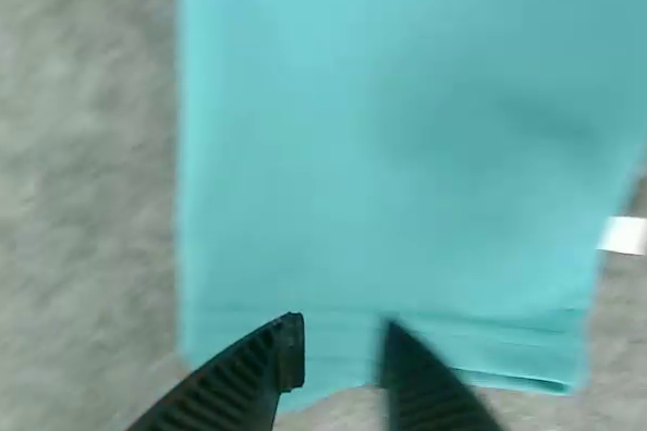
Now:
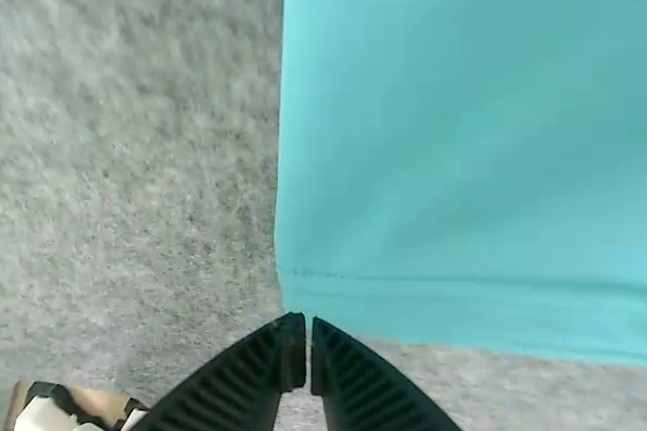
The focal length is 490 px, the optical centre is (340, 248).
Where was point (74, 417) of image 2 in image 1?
out of view
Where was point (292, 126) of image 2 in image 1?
[189, 245]
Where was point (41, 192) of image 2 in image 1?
out of view
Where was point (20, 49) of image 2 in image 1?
out of view
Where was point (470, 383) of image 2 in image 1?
out of view
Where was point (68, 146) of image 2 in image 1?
out of view
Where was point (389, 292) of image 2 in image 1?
hidden
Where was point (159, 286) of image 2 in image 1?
[67, 389]
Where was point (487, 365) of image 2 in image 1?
[361, 430]
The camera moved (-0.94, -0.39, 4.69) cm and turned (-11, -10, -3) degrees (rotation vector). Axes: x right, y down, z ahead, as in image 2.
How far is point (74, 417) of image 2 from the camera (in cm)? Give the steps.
Same point in image 1: out of view, so can't triangulate
Estimated depth ≈ 26.1 cm
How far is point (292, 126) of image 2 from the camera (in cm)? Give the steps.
Same point in image 1: (189, 245)
Lens distortion: small
With the camera's turn undone = (189, 245) rotated by (11, 10, 3) degrees = (280, 146)
Shift in y = 146 - 126 = 20 px
Pixels from centre = 146 - 248 = -102 px
Depth = (focal length * move down - pixels from centre * move ahead) / shift = (490 * (-0.39) - (-102) * 4.69) / 20 = (-191.1 - (-478.38)) / 20 = 287.28 / 20 = 14.4 cm
